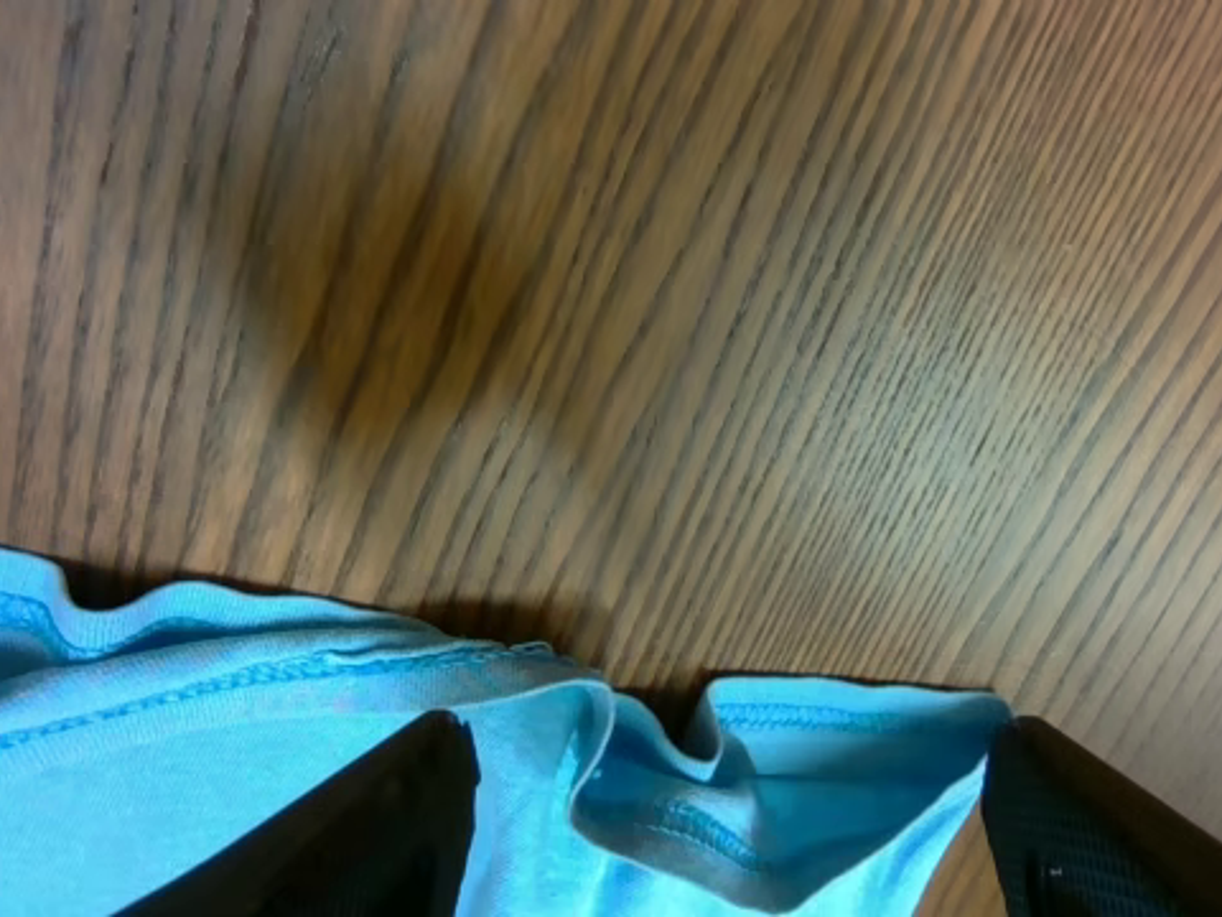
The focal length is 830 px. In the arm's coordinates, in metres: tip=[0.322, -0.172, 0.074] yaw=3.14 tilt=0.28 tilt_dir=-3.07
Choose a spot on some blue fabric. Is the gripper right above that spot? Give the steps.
Blue fabric: pixel (133, 724)
Spot straight below the gripper: (619, 478)
Offset right in the picture ≈ -0.095 m
Offset up in the picture ≈ -0.037 m
Picture right, in the arm's axes = (cos(yaw), sin(yaw)) = (cos(3.14), sin(3.14)) = (-1.000, 0.002)
Picture up, in the arm's axes = (-sin(yaw), cos(yaw)) = (-0.002, -1.000)
Move = offset right · picture right + offset up · picture up = -0.095 · (-1.000, 0.002) + (-0.037) · (-0.002, -1.000) = (0.095, 0.037) m
Goal = tip + move = (0.322, -0.172) + (0.095, 0.037) = (0.417, -0.135) m
Length of the move = √(0.095² + 0.037²) = 0.102 m
Lined up (within 0.02 m)? 0.102 ≥ 0.02, so no
